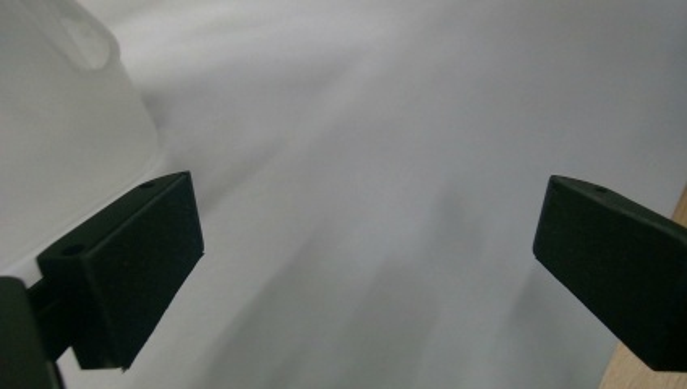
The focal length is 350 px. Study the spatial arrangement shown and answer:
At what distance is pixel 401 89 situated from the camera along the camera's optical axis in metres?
0.183

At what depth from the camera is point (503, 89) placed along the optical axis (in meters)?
0.182

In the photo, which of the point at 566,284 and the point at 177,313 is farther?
the point at 177,313

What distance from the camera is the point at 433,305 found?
0.413ft

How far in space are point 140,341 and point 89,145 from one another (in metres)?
0.093

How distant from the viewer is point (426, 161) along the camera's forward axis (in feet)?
0.523

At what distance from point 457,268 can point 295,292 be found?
6.1cm

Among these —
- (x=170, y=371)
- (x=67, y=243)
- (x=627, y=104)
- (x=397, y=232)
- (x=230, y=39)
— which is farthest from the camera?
(x=230, y=39)

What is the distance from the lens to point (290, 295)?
0.128 m

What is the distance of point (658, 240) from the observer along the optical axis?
6.3cm

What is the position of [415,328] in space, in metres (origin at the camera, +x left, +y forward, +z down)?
(-0.025, 0.122, 0.046)

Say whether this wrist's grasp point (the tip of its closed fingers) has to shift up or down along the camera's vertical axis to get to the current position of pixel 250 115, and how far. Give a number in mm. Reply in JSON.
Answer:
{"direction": "up", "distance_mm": 41}

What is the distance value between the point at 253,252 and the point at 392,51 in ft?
0.445

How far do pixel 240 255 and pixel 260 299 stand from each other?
1.9 cm

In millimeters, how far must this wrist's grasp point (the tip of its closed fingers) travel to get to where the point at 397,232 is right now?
34

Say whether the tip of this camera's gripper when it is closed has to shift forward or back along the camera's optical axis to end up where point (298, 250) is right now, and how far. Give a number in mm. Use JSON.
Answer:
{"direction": "forward", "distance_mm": 26}

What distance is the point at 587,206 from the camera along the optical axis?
0.077 meters

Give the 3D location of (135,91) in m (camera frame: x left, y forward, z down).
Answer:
(0.107, 0.179, -0.053)

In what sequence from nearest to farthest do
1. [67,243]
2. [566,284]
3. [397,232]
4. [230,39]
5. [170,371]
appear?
[67,243] < [566,284] < [170,371] < [397,232] < [230,39]

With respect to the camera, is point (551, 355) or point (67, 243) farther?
point (551, 355)

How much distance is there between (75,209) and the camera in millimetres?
138

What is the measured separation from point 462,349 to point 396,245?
43mm

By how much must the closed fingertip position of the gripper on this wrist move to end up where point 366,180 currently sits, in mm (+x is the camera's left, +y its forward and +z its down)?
(0, 43, -8)

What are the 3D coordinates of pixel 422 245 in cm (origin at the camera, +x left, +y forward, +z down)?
(-3.1, 13.8, 2.0)

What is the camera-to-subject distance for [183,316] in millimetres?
125
